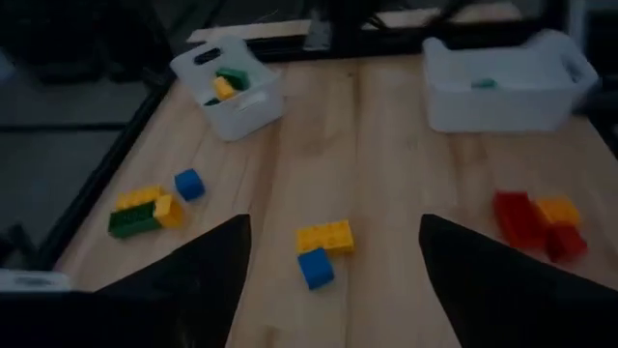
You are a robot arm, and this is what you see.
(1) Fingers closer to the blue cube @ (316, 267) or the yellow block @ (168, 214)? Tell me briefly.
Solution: The blue cube.
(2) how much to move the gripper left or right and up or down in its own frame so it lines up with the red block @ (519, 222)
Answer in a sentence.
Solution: It's 21.4 centimetres to the right and 10.5 centimetres down in the gripper's frame.
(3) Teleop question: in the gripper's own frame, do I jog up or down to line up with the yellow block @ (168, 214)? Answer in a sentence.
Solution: Move down.
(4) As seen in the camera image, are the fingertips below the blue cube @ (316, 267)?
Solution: No.
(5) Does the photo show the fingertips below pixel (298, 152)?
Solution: Yes.
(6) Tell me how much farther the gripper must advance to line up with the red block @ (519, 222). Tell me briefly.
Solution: Approx. 20.1 centimetres.
